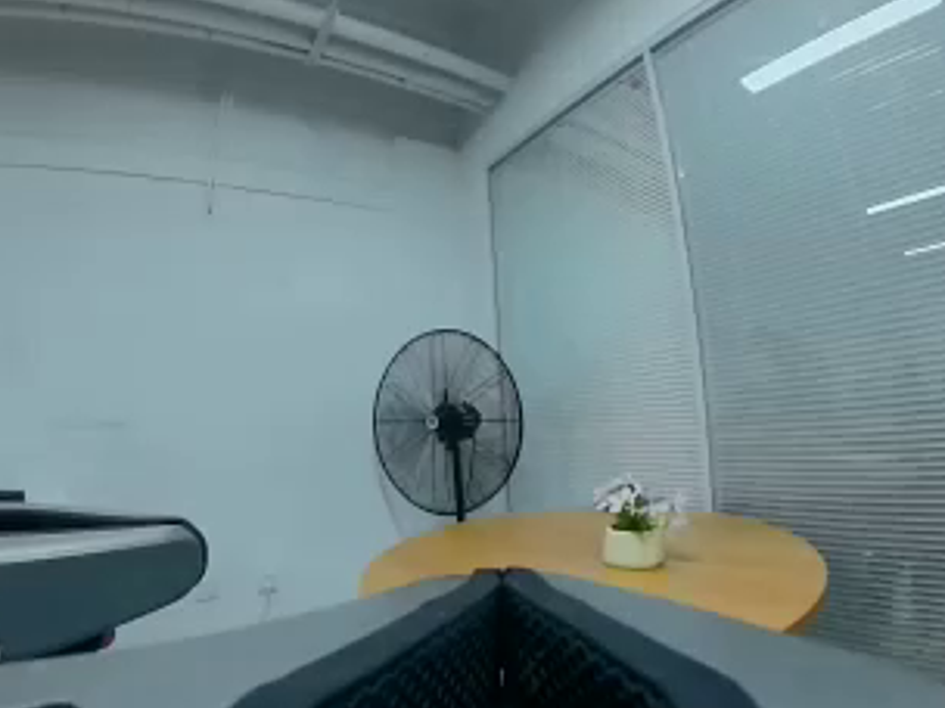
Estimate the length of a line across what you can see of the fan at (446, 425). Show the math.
Actual size ≈ 62.3 cm
Edge pixels: (374, 425), (520, 425)
Size in pixels = 520 - 374 = 146 px
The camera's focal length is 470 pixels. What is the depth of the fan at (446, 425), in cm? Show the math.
Distance = focal length · actual size / size in pixels = 470 · 62.3 / 146 = 200.6 cm
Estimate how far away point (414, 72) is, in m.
2.12
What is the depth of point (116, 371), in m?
1.59
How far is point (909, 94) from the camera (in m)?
0.89
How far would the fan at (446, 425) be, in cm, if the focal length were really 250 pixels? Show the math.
Distance = focal length · actual size / size in pixels = 250 · 62.3 / 146 = 106.7 cm
